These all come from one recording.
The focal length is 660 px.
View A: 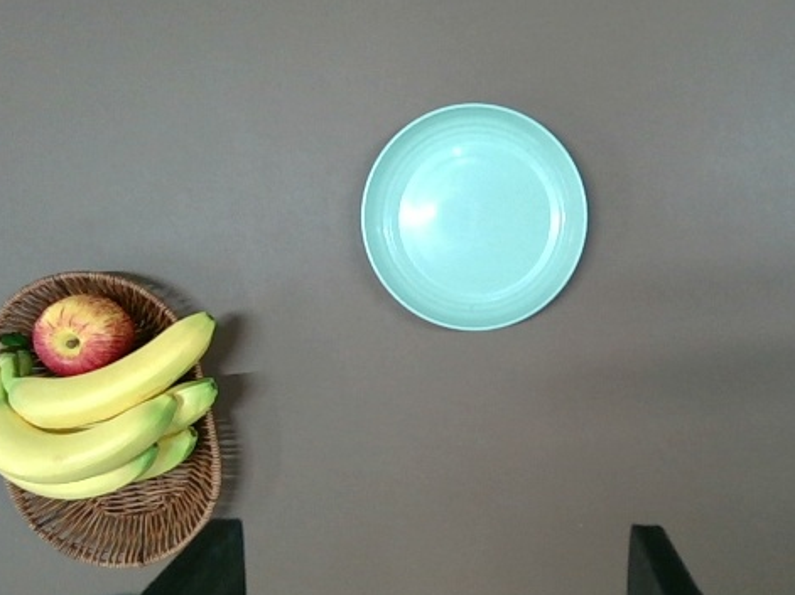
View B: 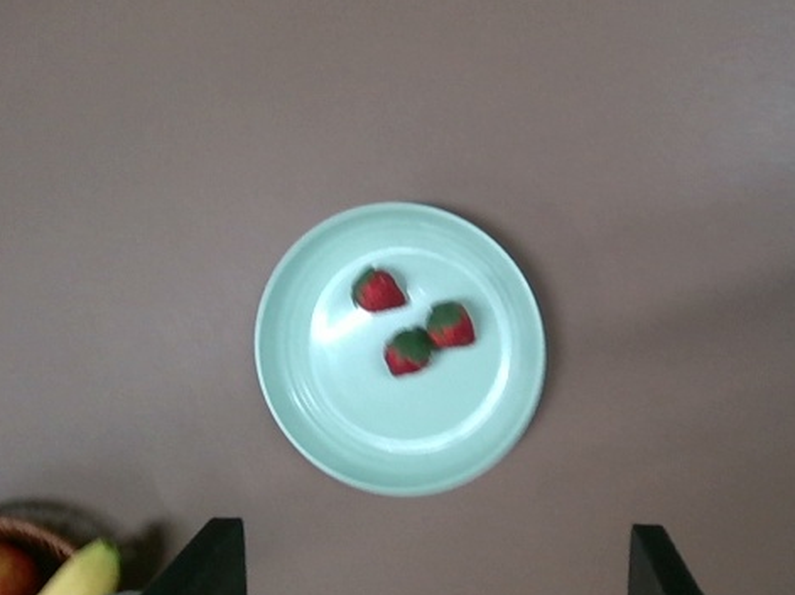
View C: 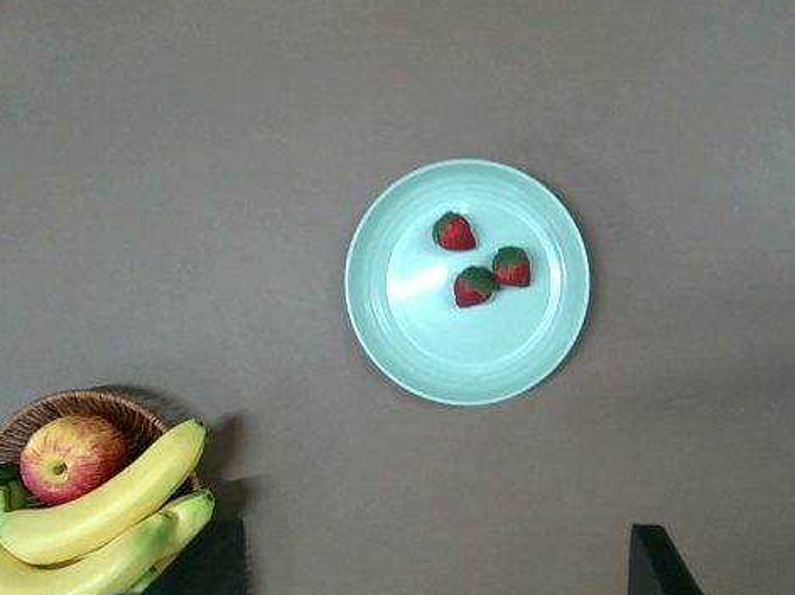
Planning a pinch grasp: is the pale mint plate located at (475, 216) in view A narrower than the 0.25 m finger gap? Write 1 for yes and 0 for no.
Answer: 1
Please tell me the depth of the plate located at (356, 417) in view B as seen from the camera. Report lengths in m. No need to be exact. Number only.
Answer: 0.47
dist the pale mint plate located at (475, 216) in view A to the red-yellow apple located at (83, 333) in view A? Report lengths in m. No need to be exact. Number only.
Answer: 0.35
